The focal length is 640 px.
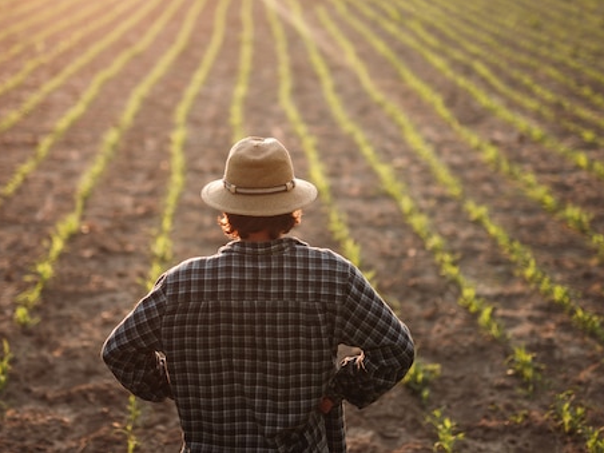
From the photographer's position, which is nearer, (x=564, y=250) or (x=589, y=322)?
(x=589, y=322)

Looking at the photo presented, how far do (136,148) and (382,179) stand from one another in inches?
139

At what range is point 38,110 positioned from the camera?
409 inches

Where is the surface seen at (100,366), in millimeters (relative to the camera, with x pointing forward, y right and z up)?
(4661, -1479, -1032)

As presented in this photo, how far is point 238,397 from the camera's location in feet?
7.84

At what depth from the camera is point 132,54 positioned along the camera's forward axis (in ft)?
47.8

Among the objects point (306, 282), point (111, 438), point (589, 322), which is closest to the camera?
point (306, 282)

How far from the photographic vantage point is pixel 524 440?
160 inches

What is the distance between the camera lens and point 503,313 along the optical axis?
542cm

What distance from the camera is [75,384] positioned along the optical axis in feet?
14.6

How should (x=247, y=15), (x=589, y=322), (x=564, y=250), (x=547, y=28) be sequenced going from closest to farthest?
(x=589, y=322), (x=564, y=250), (x=547, y=28), (x=247, y=15)

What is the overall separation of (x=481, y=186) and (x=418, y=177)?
81cm

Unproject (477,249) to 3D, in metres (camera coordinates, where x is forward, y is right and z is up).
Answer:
(6.56, 1.77, -0.23)

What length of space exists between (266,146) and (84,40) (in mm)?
14714

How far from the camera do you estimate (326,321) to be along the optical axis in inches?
90.7

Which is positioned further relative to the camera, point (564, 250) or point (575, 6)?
point (575, 6)

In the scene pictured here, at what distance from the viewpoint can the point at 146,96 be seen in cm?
1157

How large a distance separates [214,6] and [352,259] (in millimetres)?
17761

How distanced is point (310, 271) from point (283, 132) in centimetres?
795

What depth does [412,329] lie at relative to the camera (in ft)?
17.2

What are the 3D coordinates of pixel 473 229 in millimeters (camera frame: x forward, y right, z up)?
(6974, 1840, -29)

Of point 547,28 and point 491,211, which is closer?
point 491,211

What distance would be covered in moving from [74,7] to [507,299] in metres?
18.0
